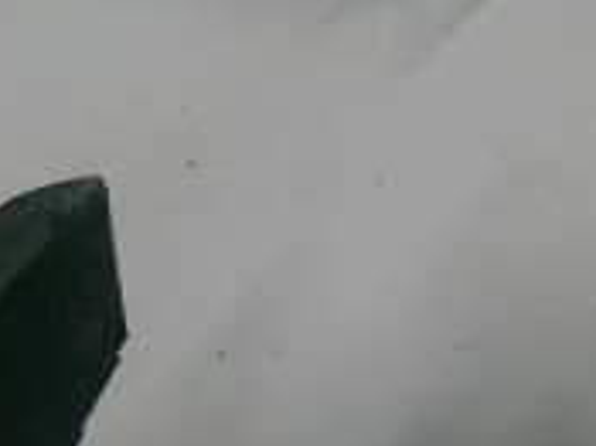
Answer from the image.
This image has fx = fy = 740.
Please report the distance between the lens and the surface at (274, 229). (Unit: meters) The camera is 0.166 m from the surface at (274, 229).
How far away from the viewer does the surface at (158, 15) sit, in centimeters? Roughly 23.6 cm.
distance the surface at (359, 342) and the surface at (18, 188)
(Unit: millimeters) It's about 111 mm.
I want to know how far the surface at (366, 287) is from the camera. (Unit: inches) Depth: 5.9 in.
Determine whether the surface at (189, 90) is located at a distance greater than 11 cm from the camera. Yes.
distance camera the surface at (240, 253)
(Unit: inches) Close to 6.5 in.
